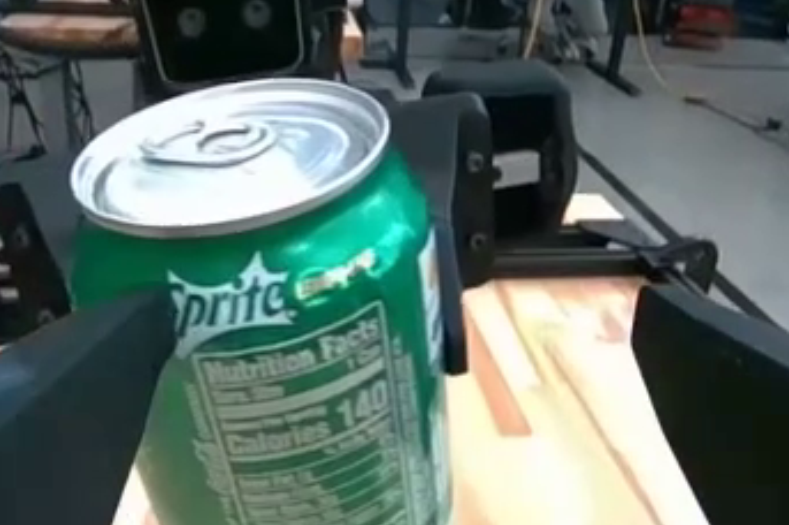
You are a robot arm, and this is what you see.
Question: After a 30 millimetres push forward along its pointing axis, is the end effector still shy of the green aluminium Sprite can at 247,192? True or false?
Answer: false

Question: Is the green aluminium Sprite can at 247,192 leftwards compared to the claw? True or false?
Answer: true

